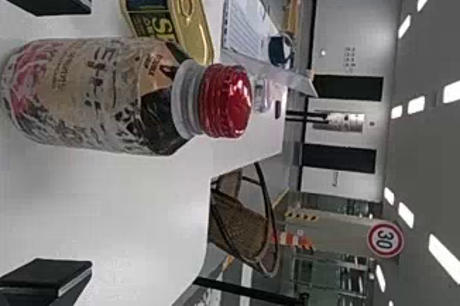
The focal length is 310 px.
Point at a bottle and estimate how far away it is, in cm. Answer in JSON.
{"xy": [113, 95], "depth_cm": 14.3}
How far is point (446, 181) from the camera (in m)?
4.201
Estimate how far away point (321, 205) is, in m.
8.181
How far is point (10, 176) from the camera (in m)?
0.176
